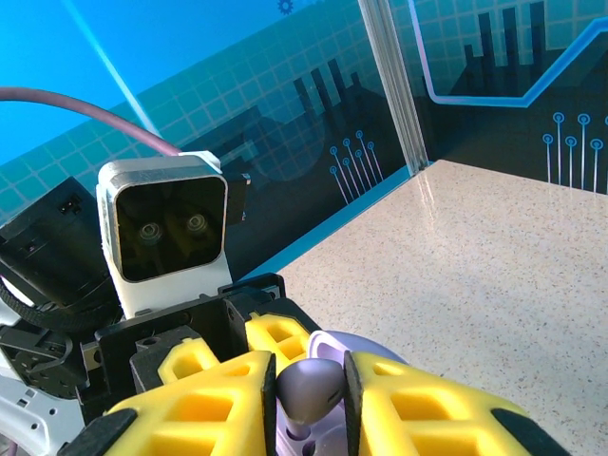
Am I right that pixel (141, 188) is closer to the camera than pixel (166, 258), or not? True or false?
true

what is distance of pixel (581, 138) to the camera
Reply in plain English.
Somewhere near 570 millimetres.

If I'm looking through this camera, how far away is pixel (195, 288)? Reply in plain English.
175 millimetres from the camera.

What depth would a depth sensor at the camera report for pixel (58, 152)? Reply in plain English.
Close to 601 millimetres.

